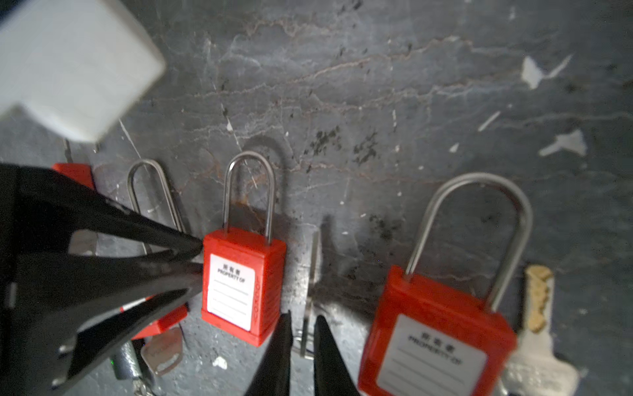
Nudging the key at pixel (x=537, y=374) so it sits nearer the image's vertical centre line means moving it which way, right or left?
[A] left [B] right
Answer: A
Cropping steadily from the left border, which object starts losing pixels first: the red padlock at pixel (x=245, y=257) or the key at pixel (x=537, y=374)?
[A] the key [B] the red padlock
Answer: B
